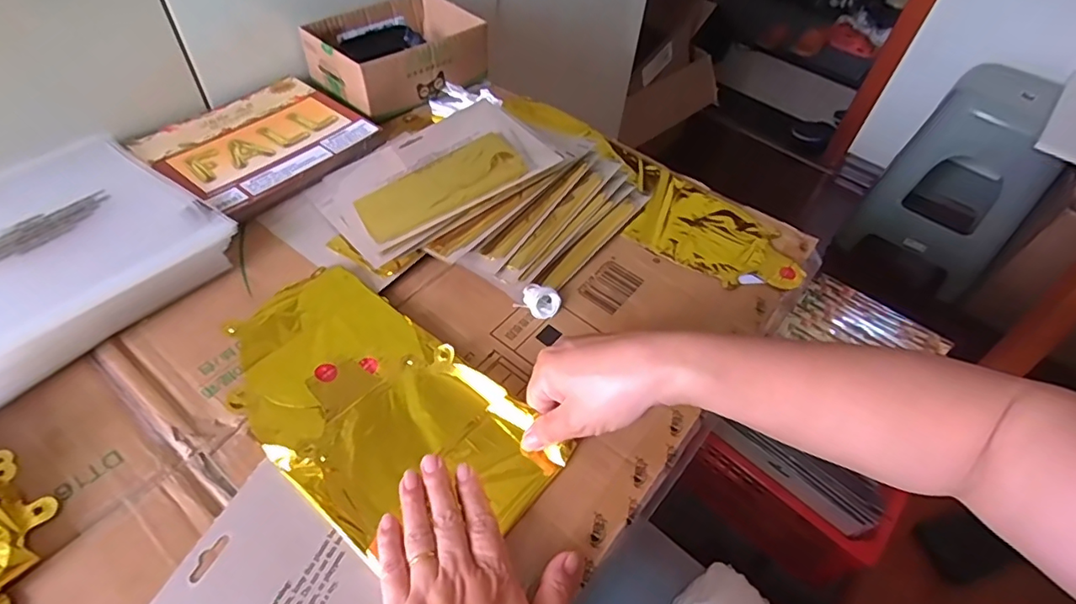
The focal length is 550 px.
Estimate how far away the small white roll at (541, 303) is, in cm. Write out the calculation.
Endpoints: (521, 301), (562, 301)
Actual size ~ 3.5 cm
Apparent size = 562 - 521 = 41 px
Depth = focal length * actual size / apparent size = 550 * 3.5 / 41 = 47.0 cm
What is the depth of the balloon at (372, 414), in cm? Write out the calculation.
Endpoints: (270, 298), (505, 533)
Actual size ~ 24.1 cm
Apparent size = sqrt((505 - 270)**2 + (533 - 298)**2) = 332 px
Depth = focal length * actual size / apparent size = 550 * 24.1 / 332 = 39.9 cm
